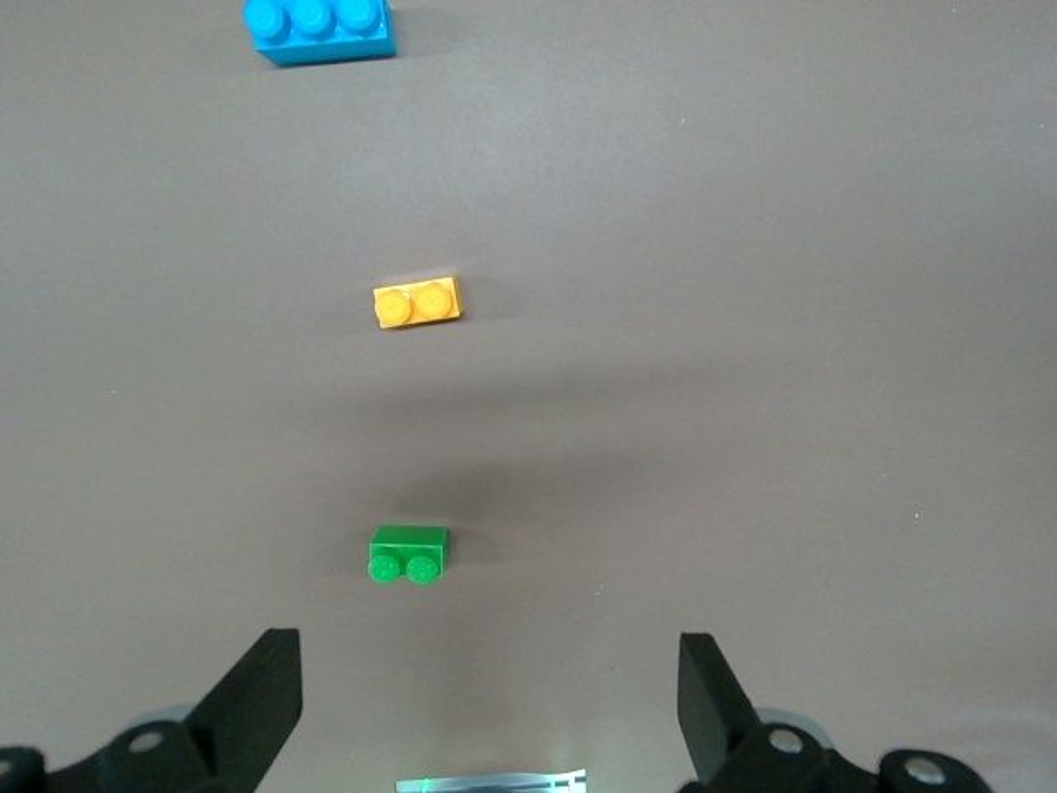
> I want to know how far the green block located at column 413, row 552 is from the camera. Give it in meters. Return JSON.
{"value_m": 0.538}
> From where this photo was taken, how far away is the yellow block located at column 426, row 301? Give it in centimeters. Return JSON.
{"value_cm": 48.8}
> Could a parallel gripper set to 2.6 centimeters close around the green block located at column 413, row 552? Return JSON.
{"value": false}
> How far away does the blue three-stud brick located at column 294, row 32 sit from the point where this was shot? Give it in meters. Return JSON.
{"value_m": 0.442}
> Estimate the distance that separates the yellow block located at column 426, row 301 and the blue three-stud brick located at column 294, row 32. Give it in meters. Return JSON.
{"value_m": 0.205}
